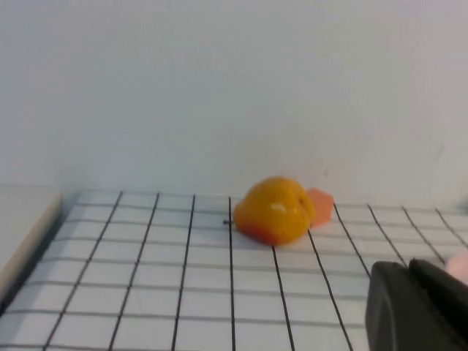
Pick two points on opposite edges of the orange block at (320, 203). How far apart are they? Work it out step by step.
Real span ≈ 4.3 cm
Opposite edges: (319, 190), (323, 223)
Apparent span = √((323 - 319)² + (223 - 190)²) = 33 px
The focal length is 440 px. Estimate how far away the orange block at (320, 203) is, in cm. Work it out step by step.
Distance = focal length · real span / apparent span = 440 · 4.3 / 33 = 57.3 cm
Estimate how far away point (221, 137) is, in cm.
58.5
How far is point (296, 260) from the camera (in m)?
0.493
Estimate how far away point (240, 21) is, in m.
0.519
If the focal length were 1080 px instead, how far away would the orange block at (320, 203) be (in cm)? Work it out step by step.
Distance = focal length · real span / apparent span = 1080 · 4.3 / 33 = 140.7 cm
